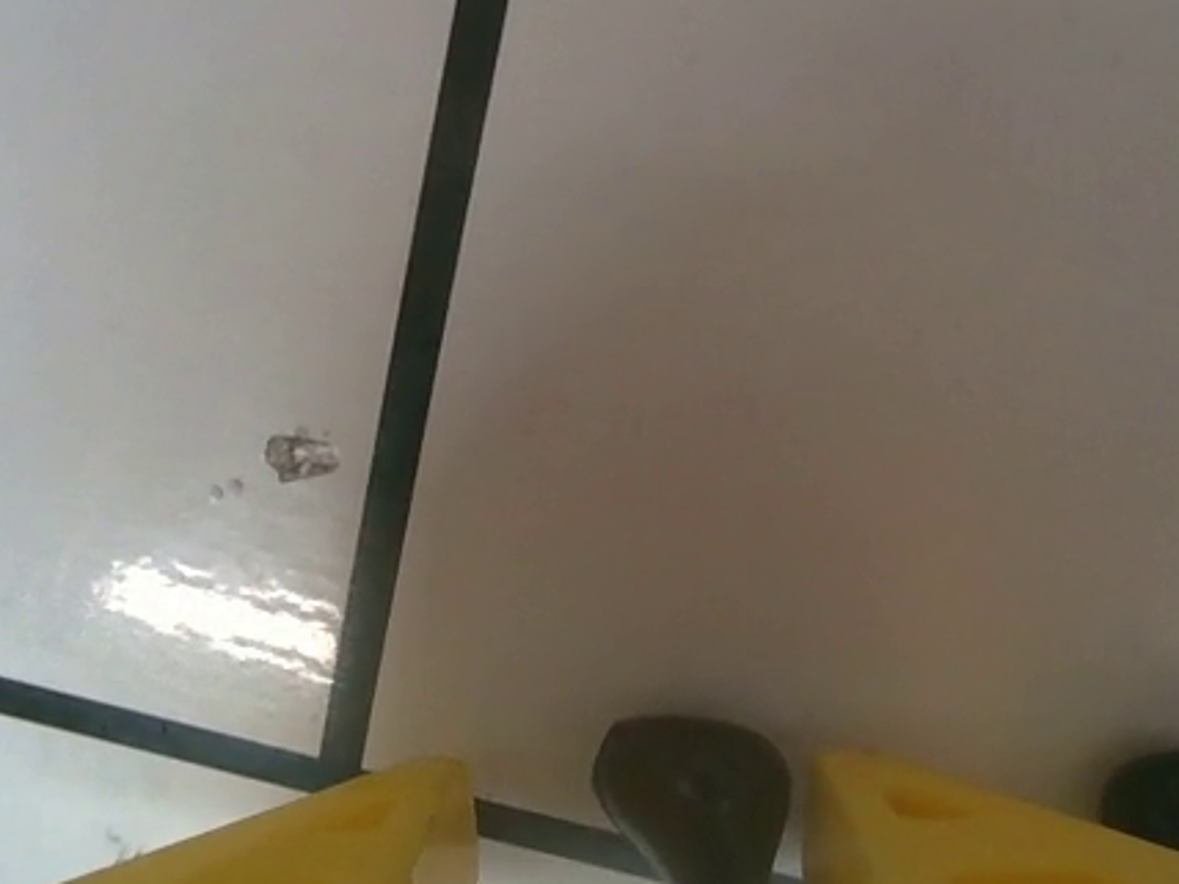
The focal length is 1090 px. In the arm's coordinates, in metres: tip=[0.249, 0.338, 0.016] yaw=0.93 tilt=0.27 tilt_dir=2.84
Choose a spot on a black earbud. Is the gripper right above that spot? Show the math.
Black earbud: pixel (692, 838)
Spot straight below the gripper: (637, 809)
Error right in the picture ~ 0.005 m
Error up in the picture ~ 0.001 m
Picture right, in the arm's axes = (cos(yaw), sin(yaw)) = (cos(0.93), sin(0.93)) = (0.598, 0.802)
Picture up, in the arm's axes = (-sin(yaw), cos(yaw)) = (-0.802, 0.598)
Move = error right * picture right + error up * picture up = 0.005 * (0.598, 0.802) + 0.001 * (-0.802, 0.598) = (0.002, 0.005) m
Target = tip + move = (0.249, 0.338) + (0.002, 0.005) = (0.251, 0.343) m
Length of the move = sqrt(0.002**2 + 0.005**2) = 0.005 m
Lined up (within 0.02 m)? 0.005 < 0.02, so yes
